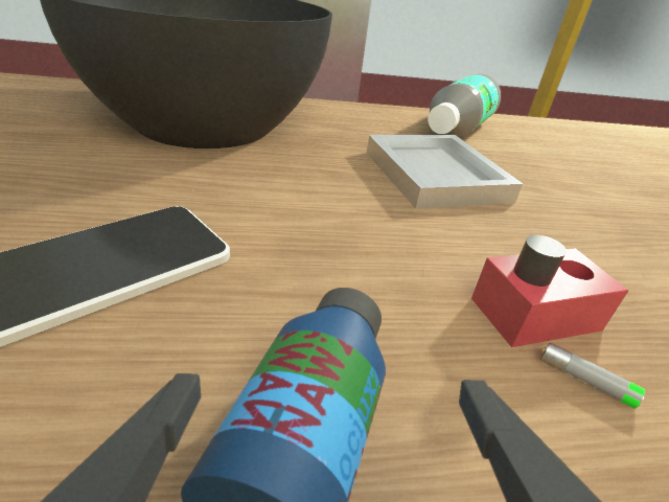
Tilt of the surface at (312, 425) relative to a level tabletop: 20°
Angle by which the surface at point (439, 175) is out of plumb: 90°
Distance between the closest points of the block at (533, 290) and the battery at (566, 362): 0.3in
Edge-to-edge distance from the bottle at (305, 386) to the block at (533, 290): 3.0in
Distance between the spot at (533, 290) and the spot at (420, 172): 7.5in
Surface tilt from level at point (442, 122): 90°
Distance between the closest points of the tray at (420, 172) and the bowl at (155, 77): 2.9in
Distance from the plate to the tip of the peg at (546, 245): 0.8in
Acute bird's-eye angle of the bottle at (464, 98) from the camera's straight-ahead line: 28°
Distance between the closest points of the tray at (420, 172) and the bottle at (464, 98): 0.3in
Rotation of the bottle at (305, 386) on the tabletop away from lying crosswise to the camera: 72°
